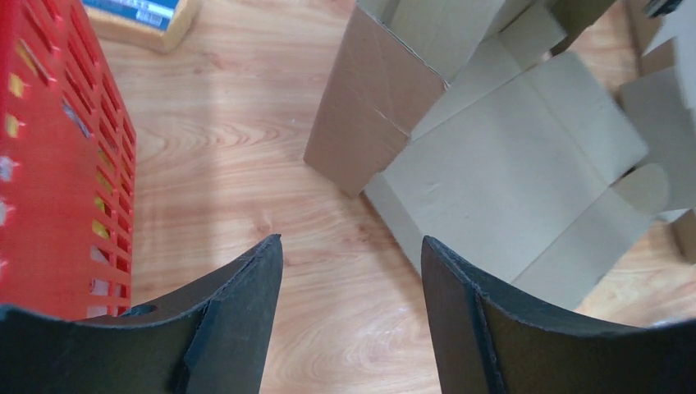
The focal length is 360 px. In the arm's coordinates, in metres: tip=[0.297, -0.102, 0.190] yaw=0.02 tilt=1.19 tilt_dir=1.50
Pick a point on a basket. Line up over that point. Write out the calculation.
Basket: at (66, 126)
Where the gripper would land: (304, 276)
Offset right in the image ≈ -0.128 m
Offset up in the image ≈ 0.052 m
Image right, in the arm's axes = (cos(yaw), sin(yaw)) = (cos(0.02), sin(0.02)) = (1.000, 0.020)
Image up, in the arm's axes = (-sin(yaw), cos(yaw)) = (-0.020, 1.000)
Move = offset right * image right + offset up * image up = -0.128 * (1.000, 0.020) + 0.052 * (-0.020, 1.000) = (-0.129, 0.049) m
New position = tip + move = (0.297, -0.102) + (-0.129, 0.049) = (0.168, -0.053) m
Distance to move = sqrt((-0.129)^2 + 0.049^2) = 0.138 m
Lined up to begin with (within 0.02 m)? 0.138 >= 0.02, so no
